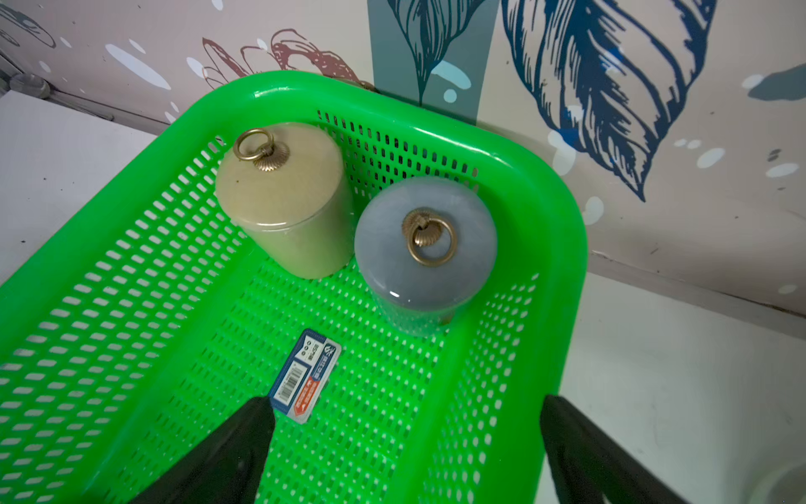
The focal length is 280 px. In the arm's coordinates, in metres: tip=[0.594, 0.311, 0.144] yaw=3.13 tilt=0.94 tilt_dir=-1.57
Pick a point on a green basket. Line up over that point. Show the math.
Green basket: at (155, 319)
Where the gripper would land: (408, 408)
Offset right in the image ≈ -0.179 m
Offset up in the image ≈ 0.050 m
Image right, in the arm's axes = (cos(yaw), sin(yaw)) = (cos(3.13), sin(3.13)) = (-1.000, 0.012)
Image up, in the arm's axes = (-sin(yaw), cos(yaw)) = (-0.012, -1.000)
Move = offset right * image right + offset up * image up = -0.179 * (-1.000, 0.012) + 0.050 * (-0.012, -1.000) = (0.178, -0.052) m
Target = tip + move = (0.594, 0.311) + (0.178, -0.052) = (0.772, 0.259) m
Length of the move = sqrt(0.178^2 + (-0.052)^2) = 0.185 m
Already lined up (within 0.02 m)? 0.185 >= 0.02, so no
